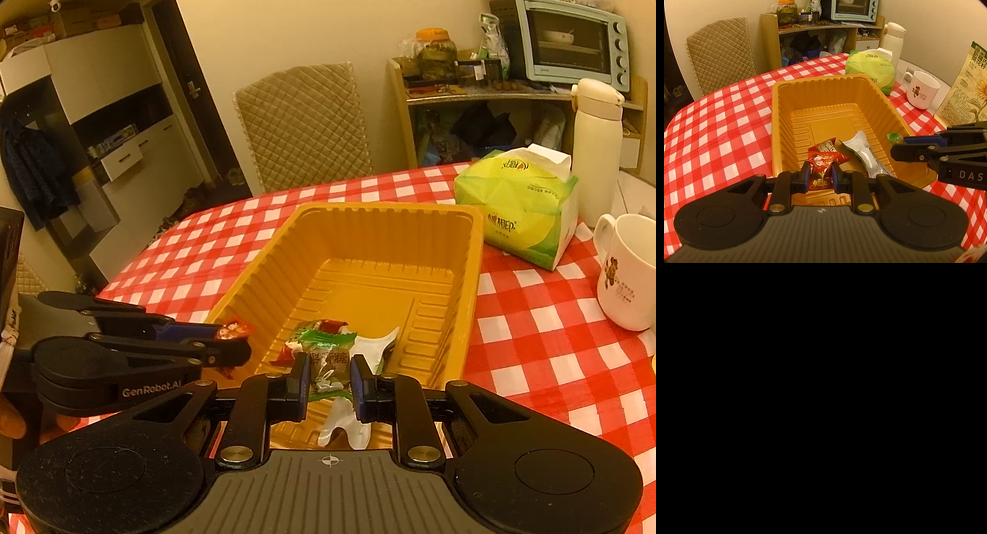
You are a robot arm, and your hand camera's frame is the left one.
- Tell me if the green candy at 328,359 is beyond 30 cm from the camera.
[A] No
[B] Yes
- [A]
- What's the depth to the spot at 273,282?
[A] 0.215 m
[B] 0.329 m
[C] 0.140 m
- [B]
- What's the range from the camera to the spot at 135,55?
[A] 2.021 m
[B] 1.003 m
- [A]
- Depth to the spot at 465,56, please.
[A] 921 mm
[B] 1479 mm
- [A]
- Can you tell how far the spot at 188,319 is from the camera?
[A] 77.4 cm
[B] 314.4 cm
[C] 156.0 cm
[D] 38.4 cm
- [D]
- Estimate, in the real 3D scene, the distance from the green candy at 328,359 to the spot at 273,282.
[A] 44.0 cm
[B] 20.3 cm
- [B]
